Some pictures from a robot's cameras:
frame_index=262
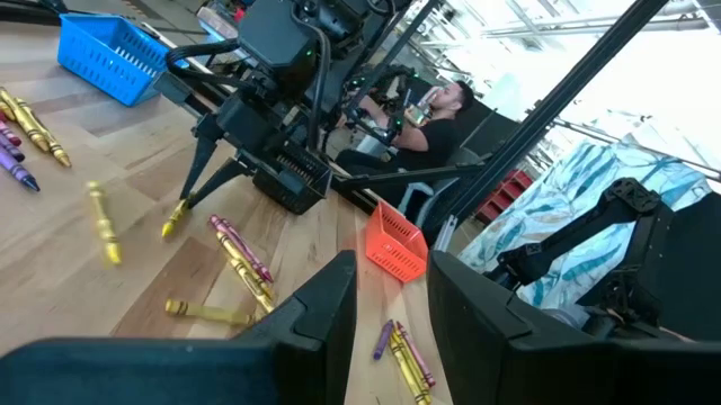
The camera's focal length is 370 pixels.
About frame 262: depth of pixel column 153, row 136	46 cm.
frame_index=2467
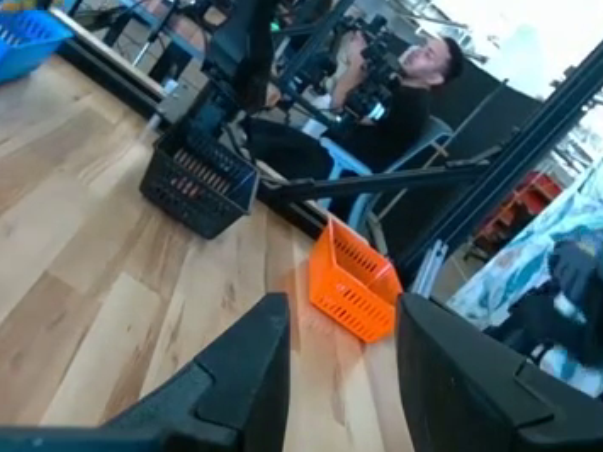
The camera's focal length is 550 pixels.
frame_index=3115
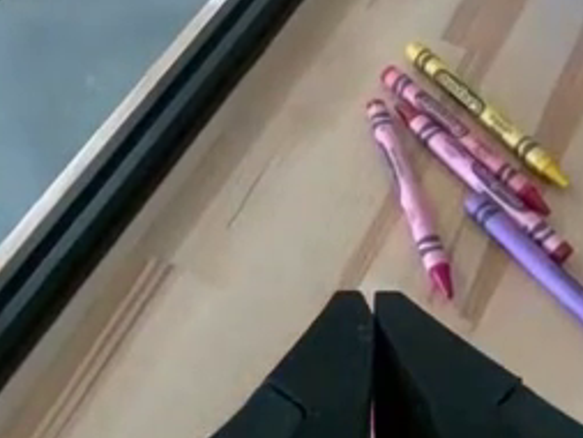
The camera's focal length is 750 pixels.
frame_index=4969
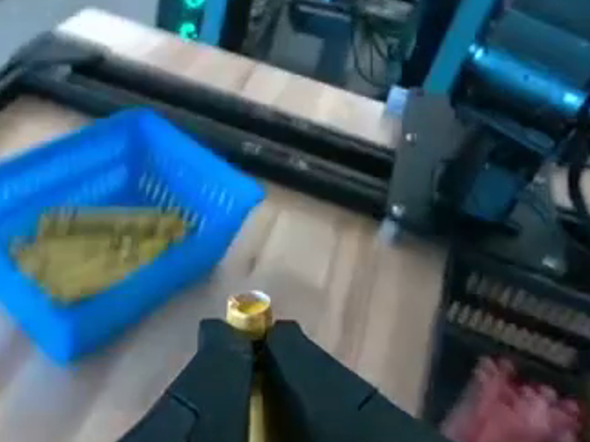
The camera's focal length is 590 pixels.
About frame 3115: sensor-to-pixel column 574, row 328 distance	25 cm.
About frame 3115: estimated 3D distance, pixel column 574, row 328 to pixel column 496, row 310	3 cm.
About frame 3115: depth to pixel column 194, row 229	30 cm.
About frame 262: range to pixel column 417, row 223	85 cm.
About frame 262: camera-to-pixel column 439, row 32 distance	423 cm.
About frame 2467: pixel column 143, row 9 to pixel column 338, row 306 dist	145 cm.
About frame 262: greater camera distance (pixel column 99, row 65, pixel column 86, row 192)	Pixel column 99, row 65.
